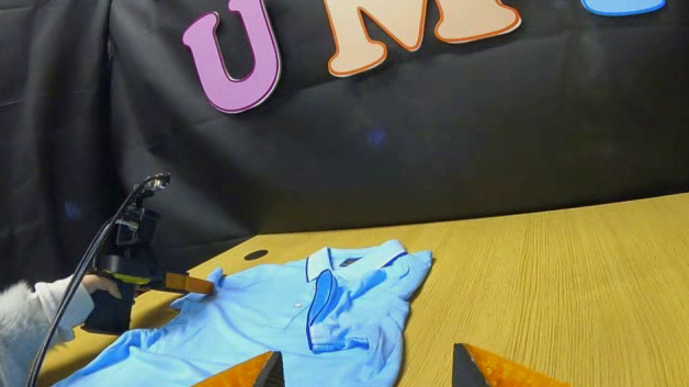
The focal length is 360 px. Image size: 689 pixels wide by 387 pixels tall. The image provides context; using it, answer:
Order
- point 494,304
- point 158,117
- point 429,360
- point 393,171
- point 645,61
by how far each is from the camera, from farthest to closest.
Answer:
point 158,117, point 393,171, point 645,61, point 494,304, point 429,360

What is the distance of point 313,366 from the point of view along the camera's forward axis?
30.5 cm

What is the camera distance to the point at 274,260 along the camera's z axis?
663 millimetres

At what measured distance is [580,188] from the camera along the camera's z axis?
1.690ft

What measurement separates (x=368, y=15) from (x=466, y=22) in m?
0.184

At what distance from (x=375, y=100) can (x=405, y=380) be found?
529 millimetres

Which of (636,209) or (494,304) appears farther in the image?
(636,209)

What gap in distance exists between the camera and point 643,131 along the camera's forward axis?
42.2cm

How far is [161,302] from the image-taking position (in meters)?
0.577

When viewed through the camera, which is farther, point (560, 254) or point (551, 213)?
point (551, 213)

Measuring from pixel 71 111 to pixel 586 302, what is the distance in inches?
49.20

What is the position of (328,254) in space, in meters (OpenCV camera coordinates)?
(-0.028, 0.119, 0.592)

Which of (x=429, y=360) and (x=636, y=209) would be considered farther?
(x=636, y=209)

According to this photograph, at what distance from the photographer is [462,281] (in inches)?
16.00

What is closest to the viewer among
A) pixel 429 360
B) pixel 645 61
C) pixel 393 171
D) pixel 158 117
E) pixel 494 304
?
pixel 429 360

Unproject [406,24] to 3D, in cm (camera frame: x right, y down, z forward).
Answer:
(10.7, -34.6, 55.9)

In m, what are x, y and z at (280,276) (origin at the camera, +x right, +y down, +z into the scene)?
(-0.105, 0.152, 0.549)

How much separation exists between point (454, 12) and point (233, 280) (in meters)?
0.665

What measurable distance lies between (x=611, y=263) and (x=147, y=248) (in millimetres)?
605

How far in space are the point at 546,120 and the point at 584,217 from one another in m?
0.193

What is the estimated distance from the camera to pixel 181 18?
2.489 feet

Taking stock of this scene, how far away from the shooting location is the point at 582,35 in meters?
0.425

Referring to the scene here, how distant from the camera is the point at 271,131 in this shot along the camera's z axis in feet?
2.443
